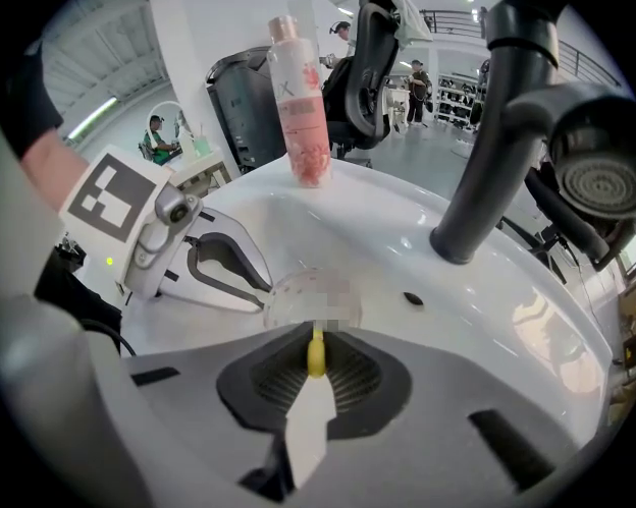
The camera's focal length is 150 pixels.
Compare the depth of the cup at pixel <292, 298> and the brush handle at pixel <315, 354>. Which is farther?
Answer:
The cup lies farther out.
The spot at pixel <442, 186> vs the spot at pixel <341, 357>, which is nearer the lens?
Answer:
The spot at pixel <341, 357> is in front.
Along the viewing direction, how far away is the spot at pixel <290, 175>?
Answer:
It's about 24.0 cm away.
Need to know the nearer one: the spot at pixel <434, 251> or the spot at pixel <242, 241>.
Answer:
Going with the spot at pixel <434, 251>.
